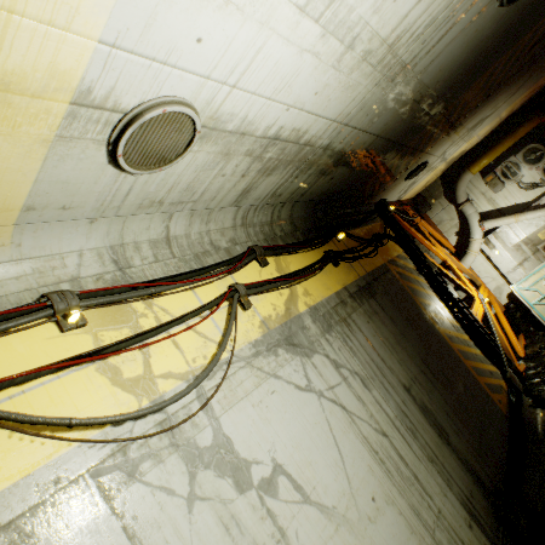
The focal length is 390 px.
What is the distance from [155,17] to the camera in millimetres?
2458

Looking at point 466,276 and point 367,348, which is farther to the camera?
point 466,276

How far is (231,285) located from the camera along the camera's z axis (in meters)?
5.08

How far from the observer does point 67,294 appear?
358cm

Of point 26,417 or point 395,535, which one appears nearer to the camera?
point 26,417

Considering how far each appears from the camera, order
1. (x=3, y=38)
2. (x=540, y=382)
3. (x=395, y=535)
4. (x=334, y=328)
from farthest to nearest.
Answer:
(x=540, y=382), (x=334, y=328), (x=395, y=535), (x=3, y=38)

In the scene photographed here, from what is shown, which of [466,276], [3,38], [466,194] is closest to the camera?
[3,38]

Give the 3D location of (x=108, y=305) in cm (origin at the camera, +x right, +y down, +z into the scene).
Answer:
(-158, 32, 388)

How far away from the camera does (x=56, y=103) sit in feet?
8.48

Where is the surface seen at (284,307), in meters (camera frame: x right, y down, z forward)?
(0.19, 0.50, 5.72)

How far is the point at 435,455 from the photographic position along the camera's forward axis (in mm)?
5906

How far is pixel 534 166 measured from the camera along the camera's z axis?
13326 mm

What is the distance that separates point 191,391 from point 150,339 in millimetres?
662

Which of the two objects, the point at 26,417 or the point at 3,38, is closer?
the point at 3,38

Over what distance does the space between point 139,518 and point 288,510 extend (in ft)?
4.85

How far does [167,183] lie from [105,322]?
1532mm

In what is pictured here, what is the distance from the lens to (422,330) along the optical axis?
333 inches

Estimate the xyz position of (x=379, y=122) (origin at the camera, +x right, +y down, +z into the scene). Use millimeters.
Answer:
(1813, -2516, 6348)

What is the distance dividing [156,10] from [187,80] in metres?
0.65

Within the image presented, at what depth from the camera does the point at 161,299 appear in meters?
4.37

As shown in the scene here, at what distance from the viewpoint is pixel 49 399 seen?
3.11 m

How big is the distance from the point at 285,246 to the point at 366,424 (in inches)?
120

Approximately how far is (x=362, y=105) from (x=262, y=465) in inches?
187
